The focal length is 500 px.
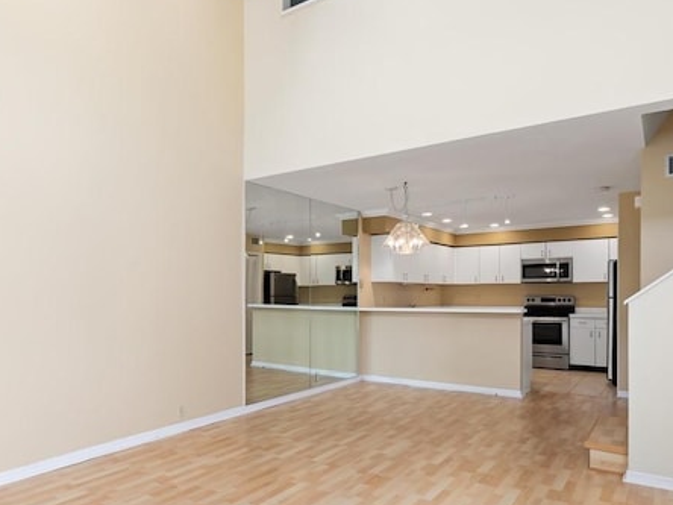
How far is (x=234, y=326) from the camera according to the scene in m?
5.25

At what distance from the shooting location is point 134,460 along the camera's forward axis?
3741mm

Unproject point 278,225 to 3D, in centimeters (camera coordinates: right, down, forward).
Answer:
(-72, -32, 606)

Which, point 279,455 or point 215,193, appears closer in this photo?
point 279,455

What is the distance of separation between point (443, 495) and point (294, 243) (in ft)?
12.0

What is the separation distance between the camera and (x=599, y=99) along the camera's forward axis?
3722 mm

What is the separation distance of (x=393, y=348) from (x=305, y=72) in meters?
4.00

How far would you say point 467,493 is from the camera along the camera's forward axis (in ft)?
10.9

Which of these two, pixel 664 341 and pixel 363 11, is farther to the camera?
pixel 363 11

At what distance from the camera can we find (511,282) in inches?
379

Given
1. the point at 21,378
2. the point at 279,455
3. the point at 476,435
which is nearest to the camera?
the point at 21,378

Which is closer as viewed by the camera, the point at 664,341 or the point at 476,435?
the point at 664,341

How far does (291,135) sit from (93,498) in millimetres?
3679

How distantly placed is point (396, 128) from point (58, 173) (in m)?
2.80

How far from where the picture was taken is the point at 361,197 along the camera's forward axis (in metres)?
6.82

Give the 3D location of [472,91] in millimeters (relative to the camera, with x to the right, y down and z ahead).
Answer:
(1053, -1263, 4192)

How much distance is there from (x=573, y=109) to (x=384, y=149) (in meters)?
1.48

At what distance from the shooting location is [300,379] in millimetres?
6449

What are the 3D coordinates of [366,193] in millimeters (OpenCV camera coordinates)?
(353, -742, 6521)

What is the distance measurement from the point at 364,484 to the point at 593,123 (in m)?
3.08

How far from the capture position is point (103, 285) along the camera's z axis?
155 inches

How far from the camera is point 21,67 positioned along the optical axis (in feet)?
11.4

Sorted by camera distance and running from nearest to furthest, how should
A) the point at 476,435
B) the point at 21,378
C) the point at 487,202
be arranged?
1. the point at 21,378
2. the point at 476,435
3. the point at 487,202
